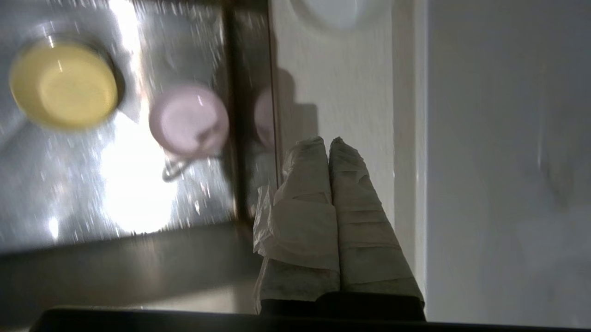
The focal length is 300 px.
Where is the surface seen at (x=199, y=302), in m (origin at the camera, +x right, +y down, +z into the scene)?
(-0.115, 0.159, 0.349)

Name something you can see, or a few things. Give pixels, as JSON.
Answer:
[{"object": "yellow-green bowl", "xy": [64, 84]}]

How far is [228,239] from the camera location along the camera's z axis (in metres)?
0.48

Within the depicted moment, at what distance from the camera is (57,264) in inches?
16.97

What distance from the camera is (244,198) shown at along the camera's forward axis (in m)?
0.53

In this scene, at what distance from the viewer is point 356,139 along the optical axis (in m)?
0.38

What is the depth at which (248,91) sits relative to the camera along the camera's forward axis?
0.44 m

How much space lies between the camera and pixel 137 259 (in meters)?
0.44

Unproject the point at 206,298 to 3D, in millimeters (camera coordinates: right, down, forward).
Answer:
(-107, 155, 352)

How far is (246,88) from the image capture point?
1.447 ft

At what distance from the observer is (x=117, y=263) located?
433 mm
